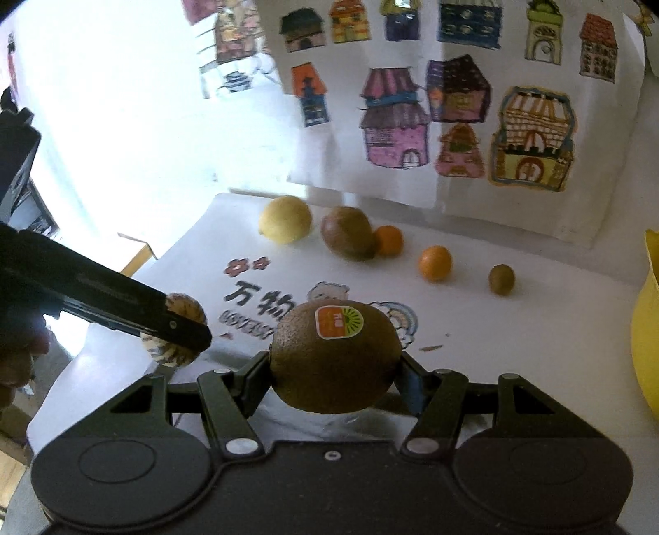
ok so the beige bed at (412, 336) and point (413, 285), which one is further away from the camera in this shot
No beige bed in this image.
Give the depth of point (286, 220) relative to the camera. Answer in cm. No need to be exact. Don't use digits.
Thirty-four centimetres.
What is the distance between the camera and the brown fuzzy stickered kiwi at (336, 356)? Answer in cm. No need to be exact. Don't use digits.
Eleven centimetres.
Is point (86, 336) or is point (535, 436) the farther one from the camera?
Point (86, 336).
